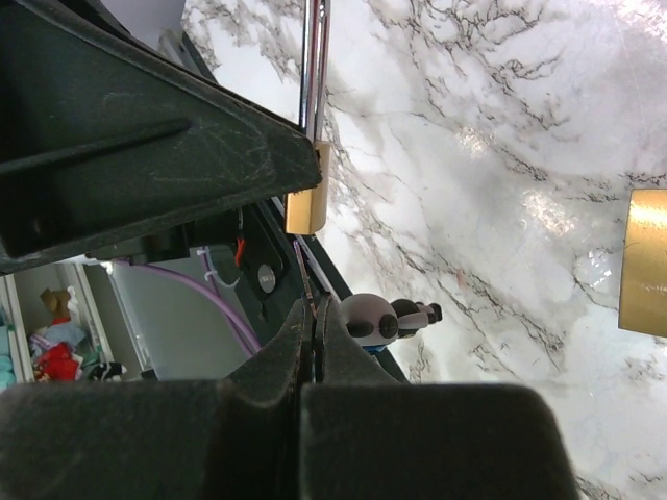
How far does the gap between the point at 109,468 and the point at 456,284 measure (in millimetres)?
260

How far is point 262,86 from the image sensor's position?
402 mm

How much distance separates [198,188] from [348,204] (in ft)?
0.765

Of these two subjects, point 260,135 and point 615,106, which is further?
point 615,106

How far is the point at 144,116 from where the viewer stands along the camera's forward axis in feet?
0.336

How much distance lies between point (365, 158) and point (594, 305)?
18.3 centimetres

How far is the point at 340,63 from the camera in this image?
0.321 meters

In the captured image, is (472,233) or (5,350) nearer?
(472,233)

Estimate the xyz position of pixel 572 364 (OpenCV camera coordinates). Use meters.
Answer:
(0.131, 0.062, 0.224)

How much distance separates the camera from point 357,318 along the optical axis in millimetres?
156

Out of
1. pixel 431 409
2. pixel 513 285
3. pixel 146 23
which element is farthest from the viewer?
pixel 146 23

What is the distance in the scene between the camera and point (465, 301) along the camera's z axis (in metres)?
0.269

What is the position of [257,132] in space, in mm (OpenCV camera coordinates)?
(-20, -31, 104)

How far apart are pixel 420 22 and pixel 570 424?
26.2 cm

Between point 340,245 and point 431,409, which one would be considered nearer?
point 431,409

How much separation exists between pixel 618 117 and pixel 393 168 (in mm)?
139

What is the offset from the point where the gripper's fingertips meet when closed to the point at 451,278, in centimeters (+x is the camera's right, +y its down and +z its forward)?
(8.3, -0.2, 12.5)

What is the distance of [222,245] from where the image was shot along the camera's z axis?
1.630ft

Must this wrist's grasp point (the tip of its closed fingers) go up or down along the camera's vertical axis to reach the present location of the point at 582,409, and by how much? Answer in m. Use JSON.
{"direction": "down", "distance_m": 0.068}

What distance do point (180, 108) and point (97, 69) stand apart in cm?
2.1

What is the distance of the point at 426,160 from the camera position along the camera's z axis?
0.904 ft

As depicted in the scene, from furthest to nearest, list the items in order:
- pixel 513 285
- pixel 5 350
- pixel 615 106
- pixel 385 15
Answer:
1. pixel 5 350
2. pixel 385 15
3. pixel 513 285
4. pixel 615 106

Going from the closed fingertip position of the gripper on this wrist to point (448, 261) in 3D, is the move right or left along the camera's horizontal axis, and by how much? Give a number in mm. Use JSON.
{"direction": "right", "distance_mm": 81}

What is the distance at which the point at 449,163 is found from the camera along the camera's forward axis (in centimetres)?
26.3

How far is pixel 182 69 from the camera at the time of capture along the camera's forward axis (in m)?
0.105

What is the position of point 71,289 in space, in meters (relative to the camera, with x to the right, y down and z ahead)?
(-1.396, 0.194, 2.135)

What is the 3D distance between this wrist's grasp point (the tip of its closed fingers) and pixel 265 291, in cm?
29.5
